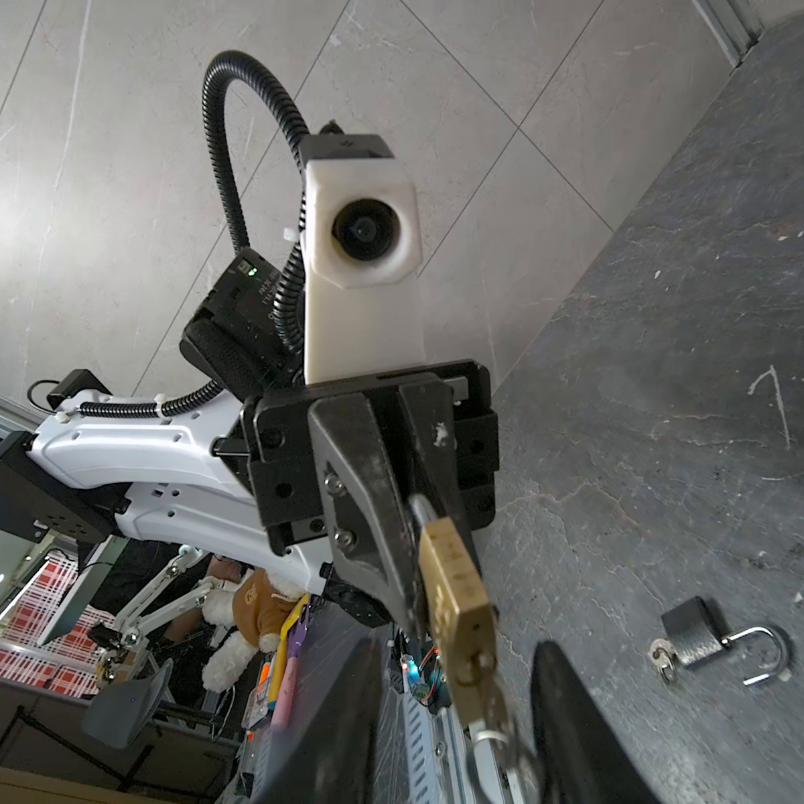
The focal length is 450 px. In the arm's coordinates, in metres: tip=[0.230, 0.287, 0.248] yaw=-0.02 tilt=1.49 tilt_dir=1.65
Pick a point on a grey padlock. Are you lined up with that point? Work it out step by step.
Grey padlock: pixel (696, 640)
Spot straight below the gripper: (451, 659)
Gap right in the picture ≈ -0.029 m, ignoring height (the point only appears right of the landing spot because of the viewpoint)
Gap up in the picture ≈ 0.100 m
Picture right, in the arm's axes = (cos(yaw), sin(yaw)) = (cos(-0.02), sin(-0.02)) = (1.000, -0.020)
Picture up, in the arm's axes = (-sin(yaw), cos(yaw)) = (0.020, 1.000)
Move = gap right × picture right + gap up × picture up = -0.029 × (1.000, -0.020) + 0.100 × (0.020, 1.000) = (-0.027, 0.101) m
New position = tip + move = (0.230, 0.287) + (-0.027, 0.101) = (0.203, 0.388) m
Distance to move = √((-0.027)² + 0.101²) = 0.105 m
Lined up (within 0.02 m)? 0.105 ≥ 0.02, so no
